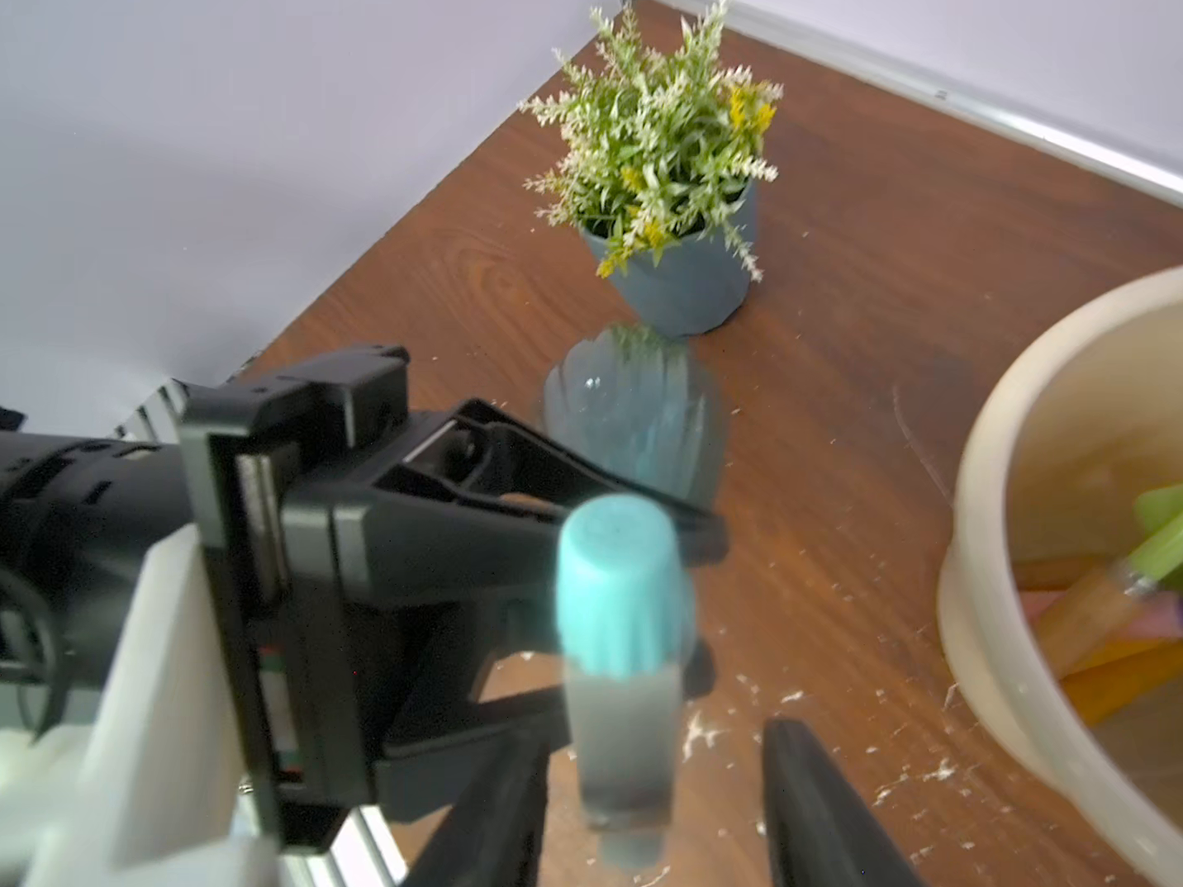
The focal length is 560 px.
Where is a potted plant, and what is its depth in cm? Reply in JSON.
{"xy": [661, 120], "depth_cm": 32.6}
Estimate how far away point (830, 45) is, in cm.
56.0
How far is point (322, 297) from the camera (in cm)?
63.5
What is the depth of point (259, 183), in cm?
56.8
